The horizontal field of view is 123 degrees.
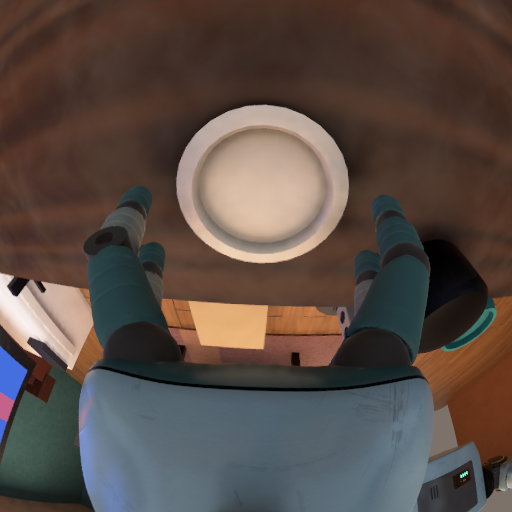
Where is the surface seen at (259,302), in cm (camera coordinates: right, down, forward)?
(0.3, 4.1, 20.8)

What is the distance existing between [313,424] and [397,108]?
152 mm

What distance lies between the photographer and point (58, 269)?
196 mm

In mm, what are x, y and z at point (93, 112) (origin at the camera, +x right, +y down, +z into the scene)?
(-103, -91, 107)

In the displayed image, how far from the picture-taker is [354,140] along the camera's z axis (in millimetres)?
119

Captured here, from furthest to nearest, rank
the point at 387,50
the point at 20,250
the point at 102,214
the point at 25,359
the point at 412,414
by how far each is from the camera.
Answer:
the point at 25,359
the point at 20,250
the point at 102,214
the point at 387,50
the point at 412,414

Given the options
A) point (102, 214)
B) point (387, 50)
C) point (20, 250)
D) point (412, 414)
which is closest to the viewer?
point (412, 414)

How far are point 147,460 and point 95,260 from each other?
0.195ft

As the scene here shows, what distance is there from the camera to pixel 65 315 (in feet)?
4.121

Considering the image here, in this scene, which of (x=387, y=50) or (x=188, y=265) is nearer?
(x=387, y=50)

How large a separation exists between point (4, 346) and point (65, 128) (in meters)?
1.730

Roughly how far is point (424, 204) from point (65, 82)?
0.864ft

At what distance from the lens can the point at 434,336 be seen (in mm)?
142

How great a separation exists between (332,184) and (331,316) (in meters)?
1.486

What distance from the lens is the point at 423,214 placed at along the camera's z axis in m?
0.145

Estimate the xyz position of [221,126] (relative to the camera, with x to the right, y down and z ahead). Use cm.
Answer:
(-1.7, -6.4, 10.5)

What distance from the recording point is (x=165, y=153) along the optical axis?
12.8 centimetres

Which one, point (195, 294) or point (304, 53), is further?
point (195, 294)

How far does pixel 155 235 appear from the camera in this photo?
0.545ft

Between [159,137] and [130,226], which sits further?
[159,137]

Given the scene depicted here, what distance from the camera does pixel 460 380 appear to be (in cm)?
291.1

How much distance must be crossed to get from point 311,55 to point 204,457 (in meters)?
0.151

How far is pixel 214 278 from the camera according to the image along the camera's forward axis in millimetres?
191
